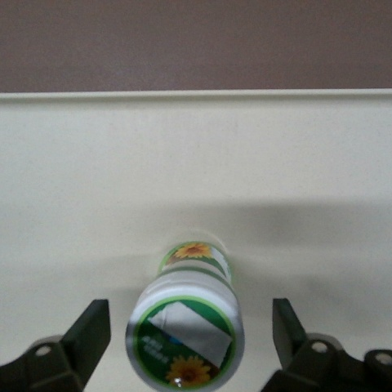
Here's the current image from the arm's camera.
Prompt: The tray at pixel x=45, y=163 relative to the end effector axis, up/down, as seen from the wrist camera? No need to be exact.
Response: 0.07 m up

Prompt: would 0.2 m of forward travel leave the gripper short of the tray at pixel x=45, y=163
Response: No

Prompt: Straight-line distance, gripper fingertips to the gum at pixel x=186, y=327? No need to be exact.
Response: Around 0.02 m

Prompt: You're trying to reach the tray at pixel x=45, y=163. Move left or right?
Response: Left

